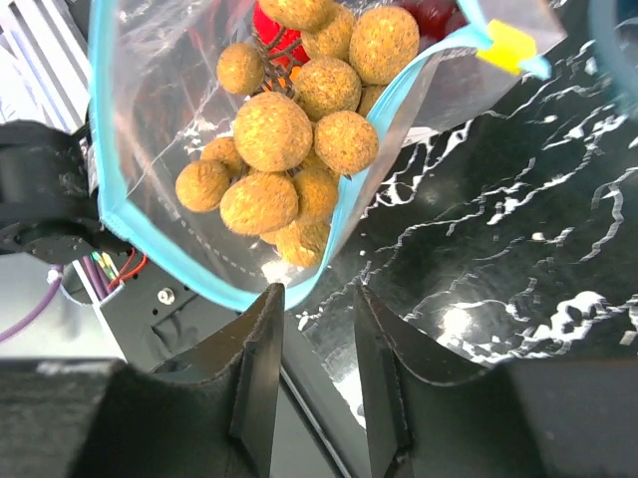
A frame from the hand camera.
Prompt: Tell me the distance between the camera and pixel (74, 33). Roughly is fine.
Response: About 0.42 m

Prompt: How far is pixel (588, 328) from where the picture was taken? Roughly is fine.
Response: About 0.28 m

Prompt: Please identify which of pixel (548, 249) and pixel (244, 75) is nearest the camera.
Response: Pixel (244, 75)

